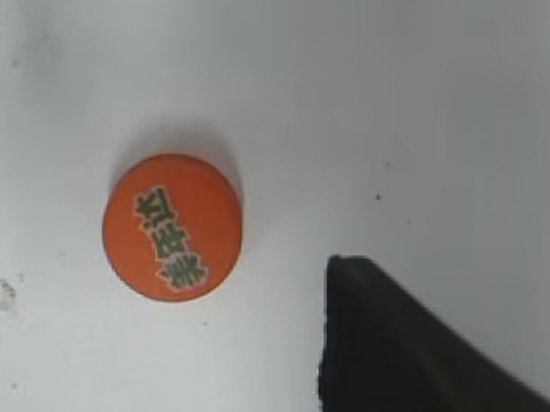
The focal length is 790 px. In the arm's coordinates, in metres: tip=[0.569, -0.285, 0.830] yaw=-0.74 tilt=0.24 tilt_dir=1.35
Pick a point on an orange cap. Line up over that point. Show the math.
Orange cap: pixel (173, 223)
Where the gripper would land: (171, 250)
Gap right in the image ≈ 0.000 m
Gap up in the image ≈ 0.006 m
Image right, in the arm's axes = (cos(yaw), sin(yaw)) = (cos(-0.74), sin(-0.74)) = (0.738, -0.674)
Image up, in the arm's axes = (-sin(yaw), cos(yaw)) = (0.674, 0.738)
Move = gap right · image right + gap up · image up = 0.000 · (0.738, -0.674) + 0.006 · (0.674, 0.738) = (0.004, 0.004) m
New position = tip + move = (0.569, -0.285) + (0.004, 0.004) = (0.573, -0.281) m
Distance to move = √(0.004² + 0.004²) = 0.006 m
Already lined up (within 0.02 m)? 0.006 < 0.02, so yes
